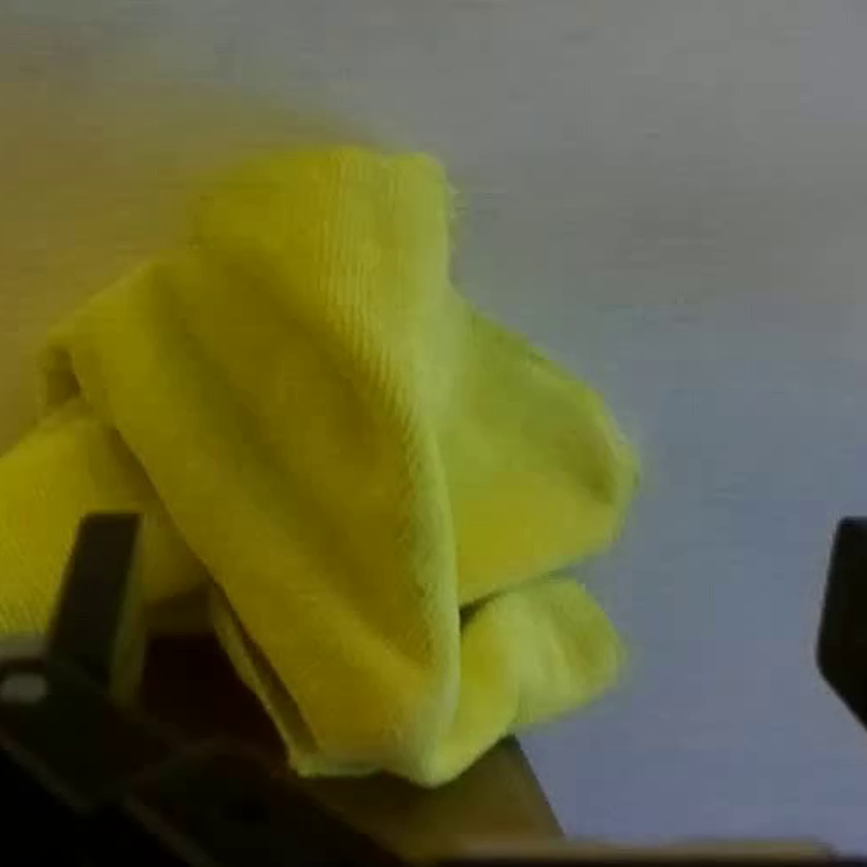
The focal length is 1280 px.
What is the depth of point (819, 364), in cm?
36.7
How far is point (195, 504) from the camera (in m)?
0.295
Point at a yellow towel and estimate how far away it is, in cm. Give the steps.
Position in the image: (369, 467)
Edges: (82, 310), (396, 772)
Span in the image = sqrt((396 - 82)**2 + (772 - 310)**2) = 559 px
True span ~ 12.9 cm
Distance from the camera = focal length * true span / span in the image = 1280 * 12.9 / 559 = 29.5 cm
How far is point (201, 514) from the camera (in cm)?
29.4
